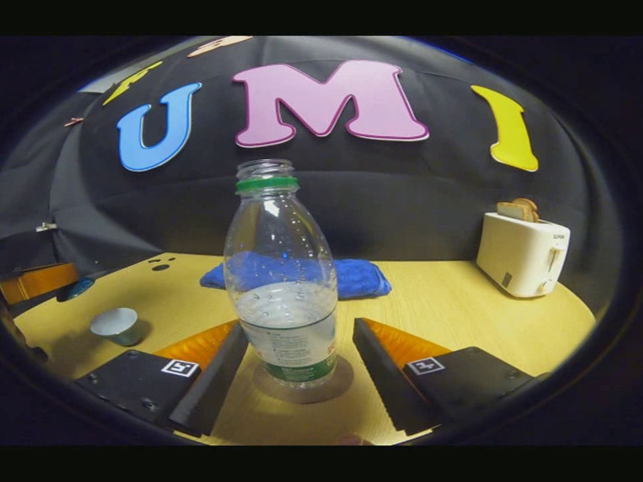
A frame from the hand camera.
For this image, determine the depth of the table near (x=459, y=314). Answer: 10.8 in
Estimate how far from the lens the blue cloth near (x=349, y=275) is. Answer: 15.2 in
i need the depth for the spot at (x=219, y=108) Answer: 16.4 in
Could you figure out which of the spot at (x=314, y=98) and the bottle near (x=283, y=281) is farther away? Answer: the spot at (x=314, y=98)
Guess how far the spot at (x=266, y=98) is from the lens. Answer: 15.4 in
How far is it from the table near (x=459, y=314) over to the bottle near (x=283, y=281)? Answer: 12.0 in
